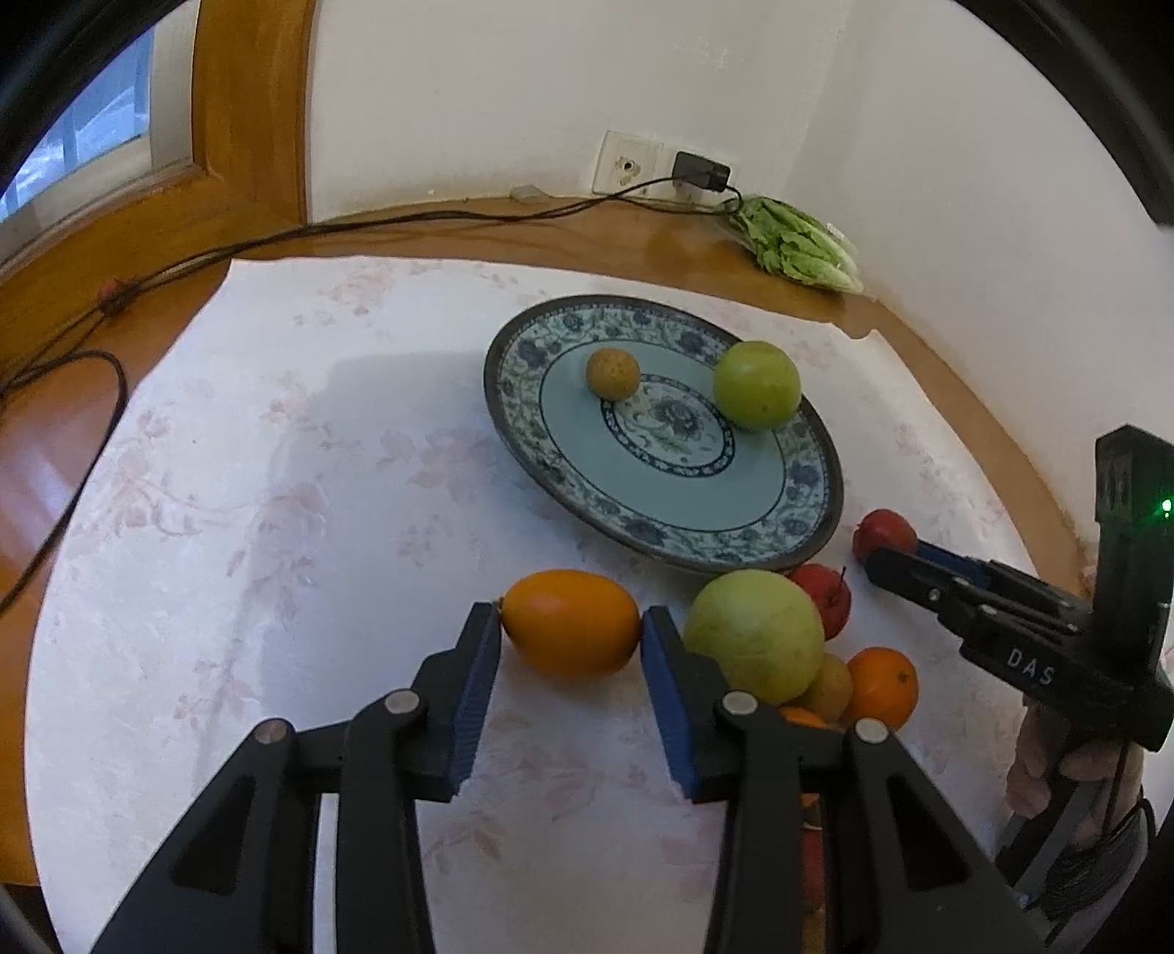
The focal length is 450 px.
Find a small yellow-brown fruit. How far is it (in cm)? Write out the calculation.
Position in the image: (613, 373)
Endpoints: (585, 374), (640, 374)
Span in the image = 640 − 585 = 55 px
Real span ≈ 2.5 cm
Distance from the camera = focal length × real span / span in the image = 450 × 2.5 / 55 = 20.5 cm
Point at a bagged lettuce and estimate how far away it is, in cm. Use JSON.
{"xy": [800, 246], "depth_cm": 42.1}
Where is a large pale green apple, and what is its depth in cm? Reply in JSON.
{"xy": [756, 635], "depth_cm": 10.9}
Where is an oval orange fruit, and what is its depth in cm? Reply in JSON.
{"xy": [571, 617], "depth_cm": 10.9}
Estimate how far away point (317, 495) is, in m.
0.145
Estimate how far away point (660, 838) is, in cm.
10.2
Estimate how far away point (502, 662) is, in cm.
12.7
